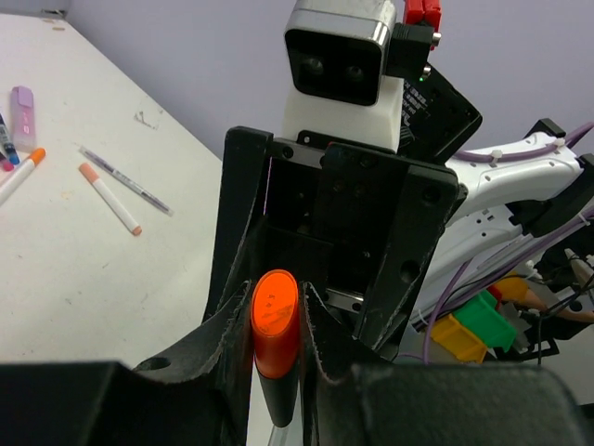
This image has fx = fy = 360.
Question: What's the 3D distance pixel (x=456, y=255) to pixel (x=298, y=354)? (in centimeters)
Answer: 40.8

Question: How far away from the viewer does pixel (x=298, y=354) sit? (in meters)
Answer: 0.121

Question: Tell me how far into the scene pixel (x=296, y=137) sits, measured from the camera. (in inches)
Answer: 7.1

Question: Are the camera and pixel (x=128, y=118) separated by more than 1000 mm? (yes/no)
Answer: no

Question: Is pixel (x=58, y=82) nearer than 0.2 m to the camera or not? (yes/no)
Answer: no

